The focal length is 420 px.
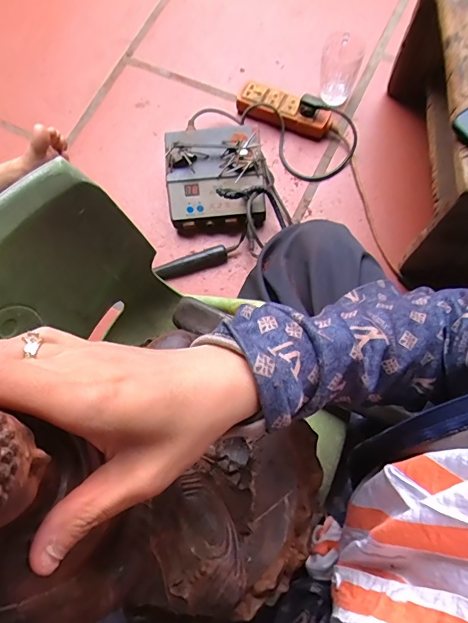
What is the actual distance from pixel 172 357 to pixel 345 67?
771mm

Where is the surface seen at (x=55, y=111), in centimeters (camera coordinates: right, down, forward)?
(-37.3, -41.9, 88.5)

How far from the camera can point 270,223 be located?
0.783 m

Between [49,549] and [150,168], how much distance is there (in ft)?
2.536

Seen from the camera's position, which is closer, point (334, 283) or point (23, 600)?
point (23, 600)

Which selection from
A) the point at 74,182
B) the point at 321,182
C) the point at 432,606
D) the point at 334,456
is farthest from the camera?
the point at 321,182

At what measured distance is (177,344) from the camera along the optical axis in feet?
1.106

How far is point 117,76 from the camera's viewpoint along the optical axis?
89.1 cm

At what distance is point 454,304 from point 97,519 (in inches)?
10.76

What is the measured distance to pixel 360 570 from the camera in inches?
11.91

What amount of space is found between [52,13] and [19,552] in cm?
110.8

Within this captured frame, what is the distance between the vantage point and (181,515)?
28.4 cm

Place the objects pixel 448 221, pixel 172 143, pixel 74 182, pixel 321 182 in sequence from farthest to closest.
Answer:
pixel 321 182, pixel 172 143, pixel 448 221, pixel 74 182

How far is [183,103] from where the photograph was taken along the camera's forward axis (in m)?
0.865

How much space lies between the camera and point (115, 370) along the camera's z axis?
7.30 inches

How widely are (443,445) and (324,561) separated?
215 mm

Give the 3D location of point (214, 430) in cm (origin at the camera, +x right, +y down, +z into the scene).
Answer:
(-0.9, 5.8, 20.5)

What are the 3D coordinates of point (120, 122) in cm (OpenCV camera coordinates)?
(-23.2, -38.5, 86.3)

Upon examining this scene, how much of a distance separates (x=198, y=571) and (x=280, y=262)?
37.1cm

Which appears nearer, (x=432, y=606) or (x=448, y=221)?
(x=432, y=606)

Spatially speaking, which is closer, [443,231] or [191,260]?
[443,231]

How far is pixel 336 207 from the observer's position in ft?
2.603

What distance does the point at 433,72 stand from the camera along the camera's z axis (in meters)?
0.637
